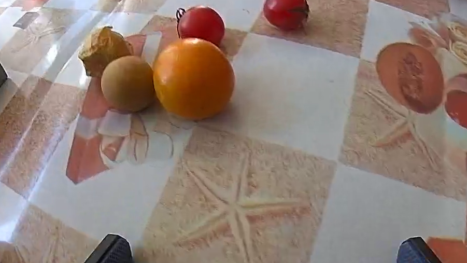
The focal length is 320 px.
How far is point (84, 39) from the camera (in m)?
0.173
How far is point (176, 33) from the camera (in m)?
0.171
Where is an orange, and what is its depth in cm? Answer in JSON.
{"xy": [194, 78], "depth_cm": 11.9}
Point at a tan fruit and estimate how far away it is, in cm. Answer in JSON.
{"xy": [128, 88], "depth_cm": 12.8}
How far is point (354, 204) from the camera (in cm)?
12.0
